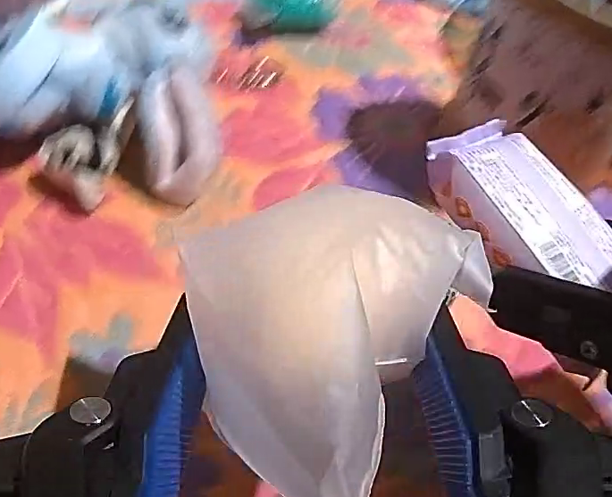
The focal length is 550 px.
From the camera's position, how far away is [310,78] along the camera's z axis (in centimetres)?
32.2

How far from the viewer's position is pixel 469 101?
25.1 centimetres

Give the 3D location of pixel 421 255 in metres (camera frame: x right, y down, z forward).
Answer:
(0.024, 0.002, 0.113)

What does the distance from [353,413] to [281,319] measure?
0.89 inches

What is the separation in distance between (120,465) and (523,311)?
0.344ft

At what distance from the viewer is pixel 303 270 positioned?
107 millimetres

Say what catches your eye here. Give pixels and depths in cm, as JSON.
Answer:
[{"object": "translucent white plastic pouch", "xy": [314, 302], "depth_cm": 10.4}]

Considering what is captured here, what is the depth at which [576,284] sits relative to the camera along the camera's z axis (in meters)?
0.128

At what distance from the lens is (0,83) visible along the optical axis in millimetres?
194

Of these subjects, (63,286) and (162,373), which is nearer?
(162,373)

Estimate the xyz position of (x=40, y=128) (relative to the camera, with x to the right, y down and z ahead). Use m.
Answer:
(-0.118, -0.050, 0.220)

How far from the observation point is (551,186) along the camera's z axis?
0.518 ft

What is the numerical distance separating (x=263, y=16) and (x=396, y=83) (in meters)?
0.096

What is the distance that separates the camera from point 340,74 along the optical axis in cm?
33.1

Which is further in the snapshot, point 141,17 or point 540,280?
point 141,17

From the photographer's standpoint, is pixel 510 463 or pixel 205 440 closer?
pixel 510 463

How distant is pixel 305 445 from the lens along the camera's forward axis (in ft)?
0.337

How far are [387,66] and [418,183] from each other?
0.115 m
